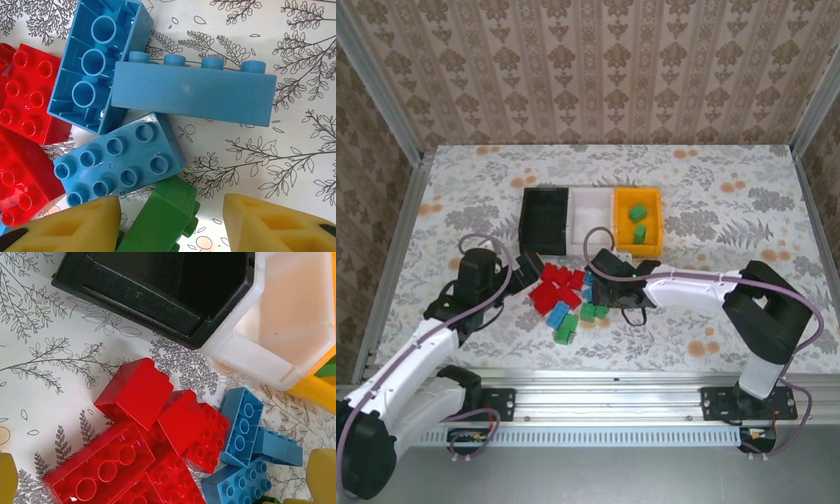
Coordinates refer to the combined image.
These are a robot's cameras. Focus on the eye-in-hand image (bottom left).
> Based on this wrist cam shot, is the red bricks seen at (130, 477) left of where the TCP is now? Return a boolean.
true
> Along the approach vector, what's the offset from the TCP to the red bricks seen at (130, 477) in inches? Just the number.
2.6
